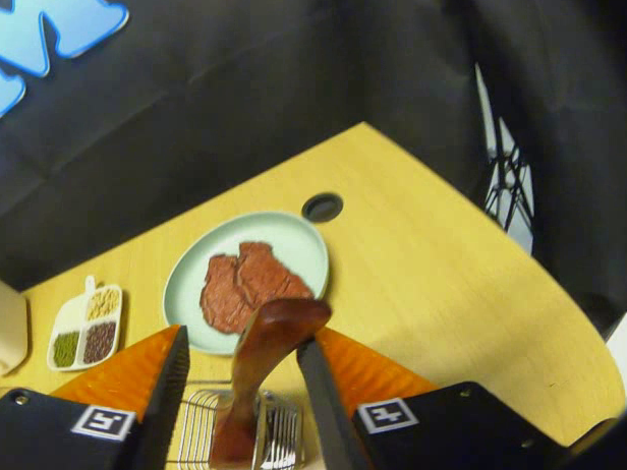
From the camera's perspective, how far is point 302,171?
0.50 m

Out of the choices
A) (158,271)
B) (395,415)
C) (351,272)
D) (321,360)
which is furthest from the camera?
(158,271)

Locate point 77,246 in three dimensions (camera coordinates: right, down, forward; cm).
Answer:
(-50.4, 4.6, 58.1)

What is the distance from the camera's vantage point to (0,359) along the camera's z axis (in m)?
0.32

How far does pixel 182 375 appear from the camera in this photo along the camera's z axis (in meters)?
0.12

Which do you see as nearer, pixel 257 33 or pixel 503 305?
pixel 503 305

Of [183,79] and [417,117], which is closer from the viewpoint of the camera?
[183,79]

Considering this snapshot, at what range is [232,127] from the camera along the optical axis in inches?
22.10

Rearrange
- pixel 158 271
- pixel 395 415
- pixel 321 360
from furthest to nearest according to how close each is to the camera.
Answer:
1. pixel 158 271
2. pixel 321 360
3. pixel 395 415

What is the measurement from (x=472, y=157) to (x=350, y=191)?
47.0 centimetres

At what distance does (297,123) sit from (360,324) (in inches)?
17.99

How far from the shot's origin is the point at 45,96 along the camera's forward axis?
385 mm

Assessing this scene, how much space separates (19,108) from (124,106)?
0.22 meters

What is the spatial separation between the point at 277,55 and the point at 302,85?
8.2cm

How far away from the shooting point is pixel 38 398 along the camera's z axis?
0.188 ft

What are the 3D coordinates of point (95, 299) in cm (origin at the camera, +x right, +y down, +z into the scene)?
(-32.8, 12.8, 41.9)

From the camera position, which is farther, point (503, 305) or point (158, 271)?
point (158, 271)

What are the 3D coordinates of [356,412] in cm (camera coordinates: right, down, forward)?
(1.6, 5.8, 8.1)

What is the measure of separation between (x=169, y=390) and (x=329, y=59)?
24.46 inches

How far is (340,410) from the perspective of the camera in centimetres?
8.6

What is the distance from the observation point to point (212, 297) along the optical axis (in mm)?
352

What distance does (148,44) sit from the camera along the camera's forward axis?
1.354ft

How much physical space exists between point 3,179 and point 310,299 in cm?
69.2
